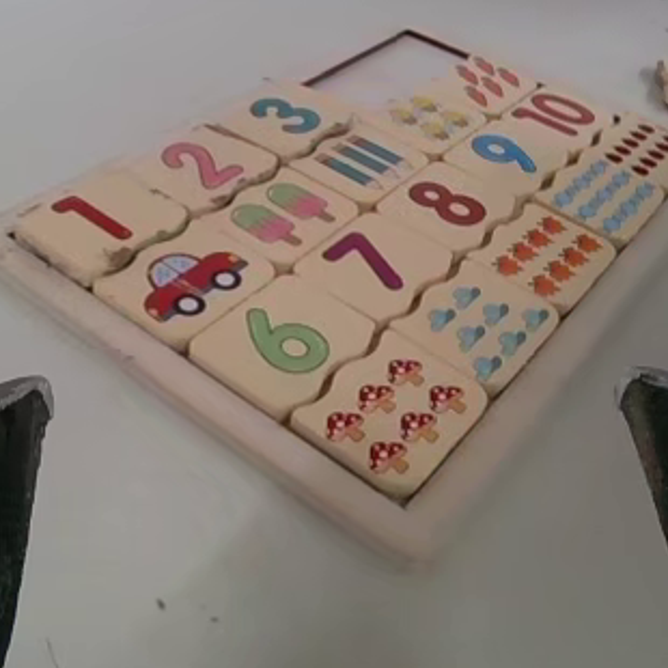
Query: If you listed the objects in the order a Hebrew reader scans a line, which comes first, the number tile at x=395, y=412 or the yellow tile at x=195, y=276?
a. the number tile
b. the yellow tile
Result: a
Query: If only the left half of the picture were blacked out, would the yellow tile at x=195, y=276 be mostly blacked out too?
a. no
b. yes
Result: b
